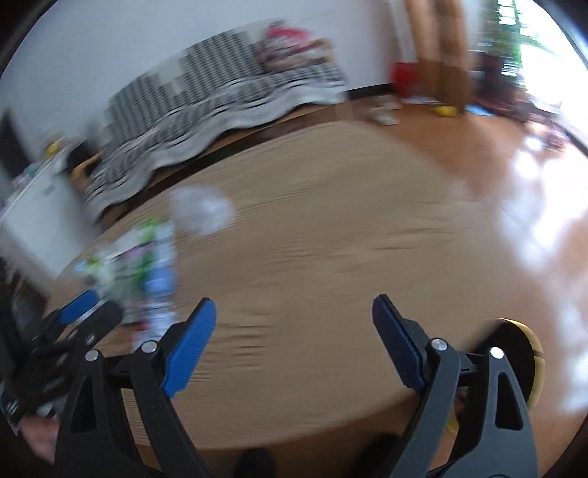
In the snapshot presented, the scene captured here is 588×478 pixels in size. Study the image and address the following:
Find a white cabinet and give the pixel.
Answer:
(33, 220)

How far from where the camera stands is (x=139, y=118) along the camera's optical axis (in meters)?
1.151

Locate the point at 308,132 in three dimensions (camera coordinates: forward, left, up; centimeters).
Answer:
(46.8, -3.1, 24.5)

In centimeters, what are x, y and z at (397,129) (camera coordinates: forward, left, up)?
(124.3, -67.0, 73.3)

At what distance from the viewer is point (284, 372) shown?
184 millimetres

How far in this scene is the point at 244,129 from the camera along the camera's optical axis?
1012mm

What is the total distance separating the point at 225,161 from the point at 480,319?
0.547 meters

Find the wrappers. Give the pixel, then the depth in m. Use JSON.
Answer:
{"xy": [150, 265], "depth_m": 0.281}

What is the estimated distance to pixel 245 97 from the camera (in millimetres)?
920

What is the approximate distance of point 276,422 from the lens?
153 mm

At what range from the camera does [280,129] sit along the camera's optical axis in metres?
1.623

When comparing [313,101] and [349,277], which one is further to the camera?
[313,101]

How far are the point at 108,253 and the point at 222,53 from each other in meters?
1.518

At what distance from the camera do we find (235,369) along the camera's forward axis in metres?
0.195

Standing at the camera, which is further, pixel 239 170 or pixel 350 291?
pixel 239 170

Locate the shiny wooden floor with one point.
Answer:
[532,176]

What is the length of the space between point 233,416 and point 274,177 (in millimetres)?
359

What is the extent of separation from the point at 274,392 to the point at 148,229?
14.33 inches

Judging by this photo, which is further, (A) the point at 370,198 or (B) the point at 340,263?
(A) the point at 370,198

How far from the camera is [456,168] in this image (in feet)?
2.927
